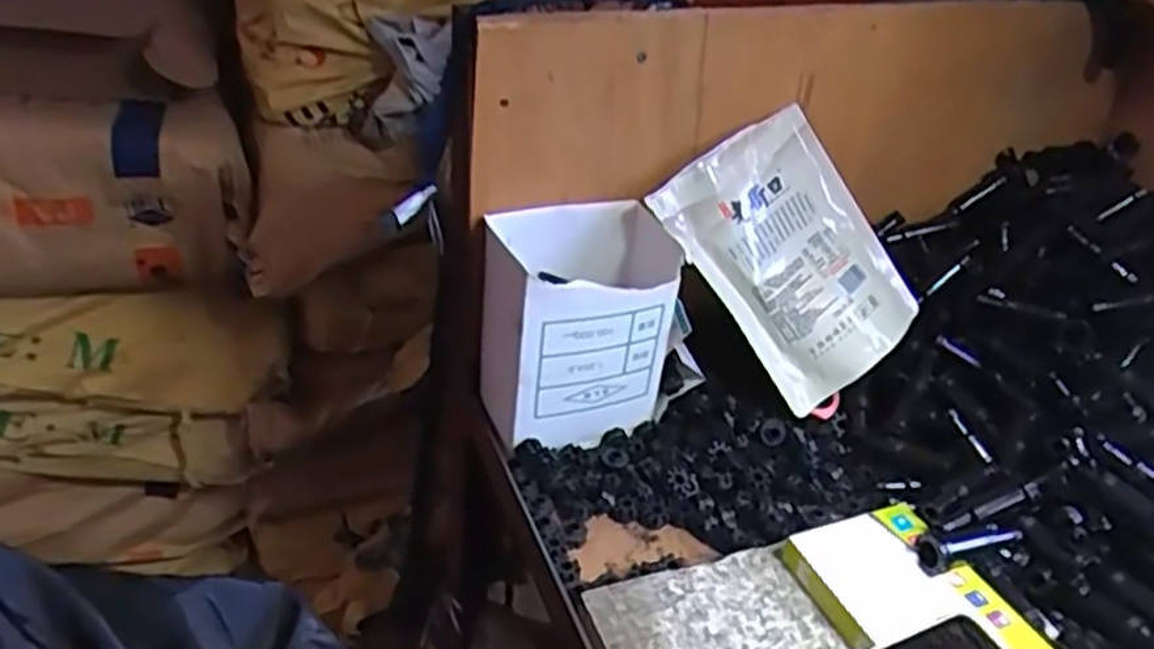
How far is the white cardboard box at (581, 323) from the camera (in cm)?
62.1
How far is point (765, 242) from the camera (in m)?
0.62
